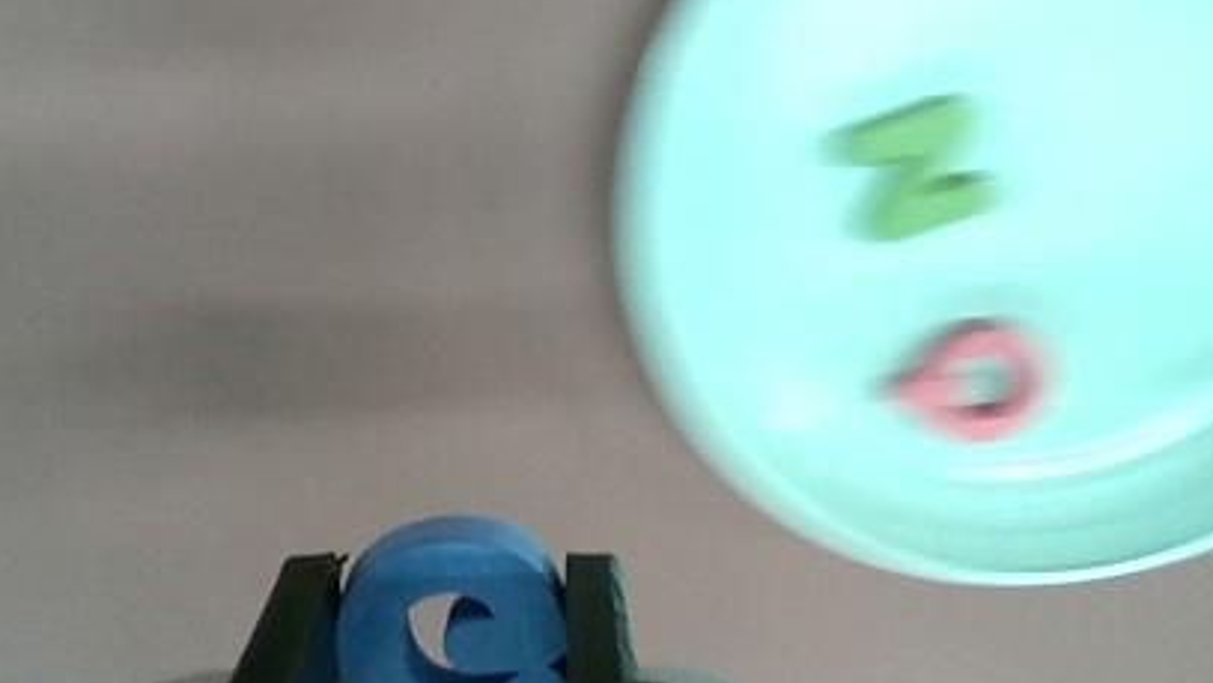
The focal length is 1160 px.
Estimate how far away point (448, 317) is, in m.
0.291
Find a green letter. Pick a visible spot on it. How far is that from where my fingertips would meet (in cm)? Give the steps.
Where the fingertips would meet: pixel (450, 615), depth ≈ 16.4 cm
Green letter: pixel (913, 168), depth ≈ 27.2 cm
Ahead = object depth − fingertip depth = 27.2 − 16.4 = 10.8 cm
Right of the fingertips ≈ 10.2 cm
Down from the fingertips ≈ -6.6 cm
Distance = √(ahead² + right² + down²) = √(10.8² + 10.2² + (-6.6)²) = 16.3 cm
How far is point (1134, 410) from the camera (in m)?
0.293
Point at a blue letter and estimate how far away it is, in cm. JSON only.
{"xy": [451, 630], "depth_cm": 14.8}
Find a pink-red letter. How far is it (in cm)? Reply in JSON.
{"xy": [967, 377], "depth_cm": 28.8}
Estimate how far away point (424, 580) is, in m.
0.146
